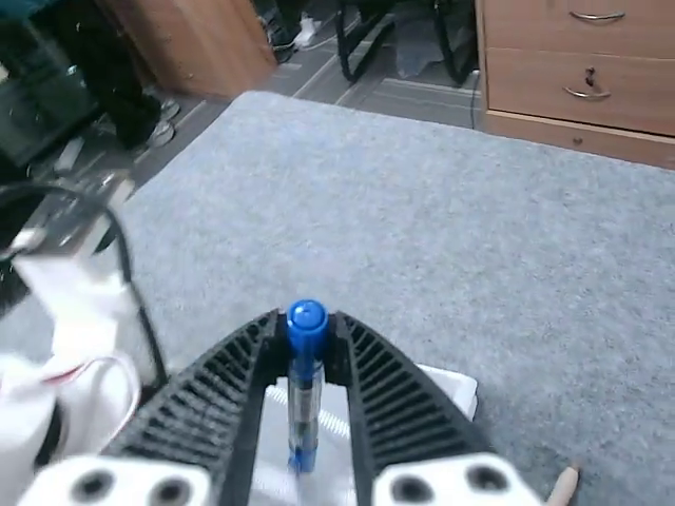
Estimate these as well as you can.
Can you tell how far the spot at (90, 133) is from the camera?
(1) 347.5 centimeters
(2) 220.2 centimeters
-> (2)
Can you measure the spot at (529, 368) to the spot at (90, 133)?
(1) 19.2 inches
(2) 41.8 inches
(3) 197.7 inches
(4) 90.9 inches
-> (4)
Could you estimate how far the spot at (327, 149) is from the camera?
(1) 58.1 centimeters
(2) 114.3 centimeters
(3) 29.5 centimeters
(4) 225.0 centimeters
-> (1)
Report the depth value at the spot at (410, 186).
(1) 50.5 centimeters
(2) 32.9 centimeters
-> (1)
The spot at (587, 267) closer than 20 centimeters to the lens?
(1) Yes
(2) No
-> (2)
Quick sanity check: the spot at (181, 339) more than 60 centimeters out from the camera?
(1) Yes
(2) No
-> (2)
